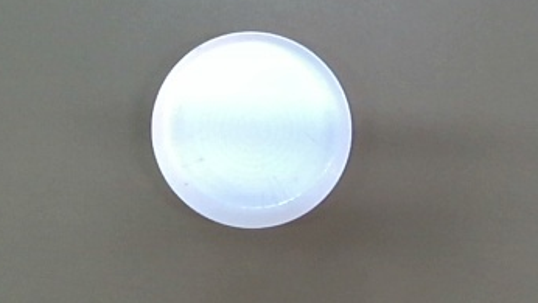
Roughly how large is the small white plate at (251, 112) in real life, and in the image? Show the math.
Real span ≈ 18.2 cm
Edges: (153, 130), (350, 130)
Span in pixels = 350 - 153 = 197 px
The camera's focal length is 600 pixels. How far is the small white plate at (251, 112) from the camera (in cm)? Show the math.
Depth = focal length · real span / span in pixels = 600 · 18.2 / 197 = 55.4 cm
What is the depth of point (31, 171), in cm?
57.6
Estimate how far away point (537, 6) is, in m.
0.554
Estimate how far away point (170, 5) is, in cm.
55.1
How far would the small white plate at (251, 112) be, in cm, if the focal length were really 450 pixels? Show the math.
Depth = focal length · real span / span in pixels = 450 · 18.2 / 197 = 41.6 cm
